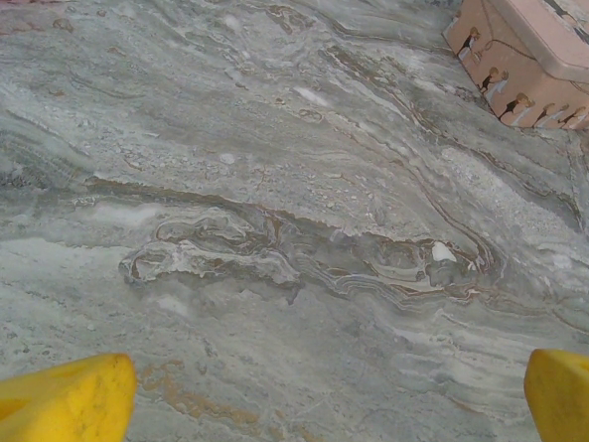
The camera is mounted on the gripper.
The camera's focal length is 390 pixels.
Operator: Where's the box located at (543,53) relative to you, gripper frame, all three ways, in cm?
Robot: right 21.9, up 6.2 and forward 36.2
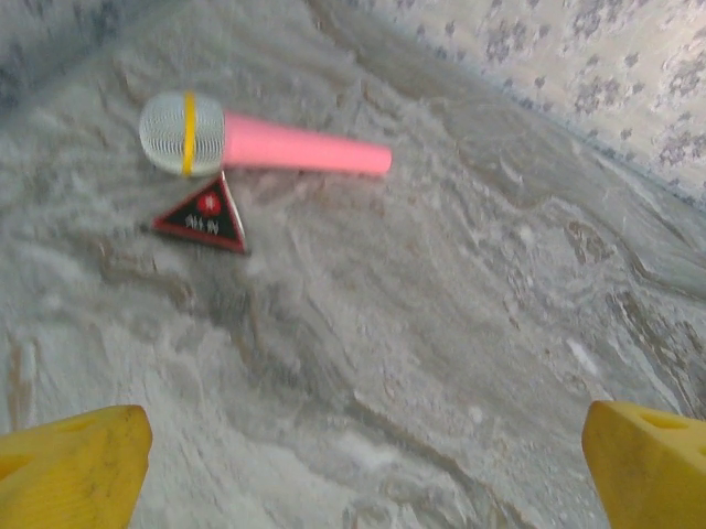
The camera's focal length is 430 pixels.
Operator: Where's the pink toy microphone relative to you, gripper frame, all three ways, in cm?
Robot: left 10.7, up 2.9 and forward 20.3
